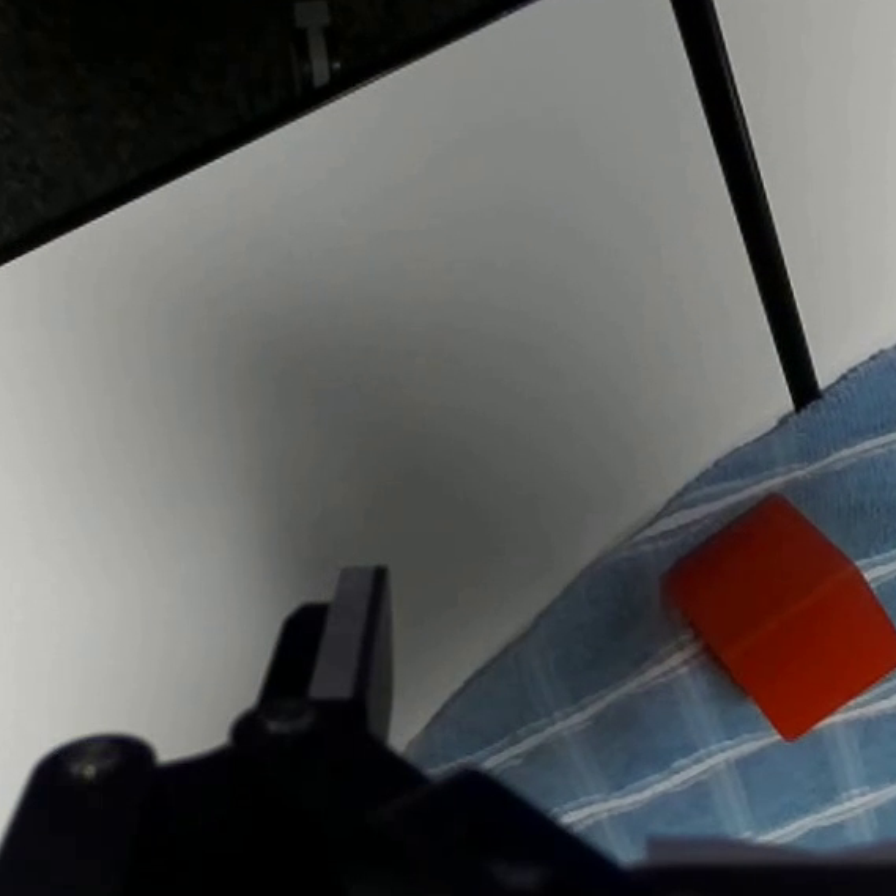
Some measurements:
The red block has a width of 2.7 in.
From the look of it, the red block is 13.4 in from the camera.
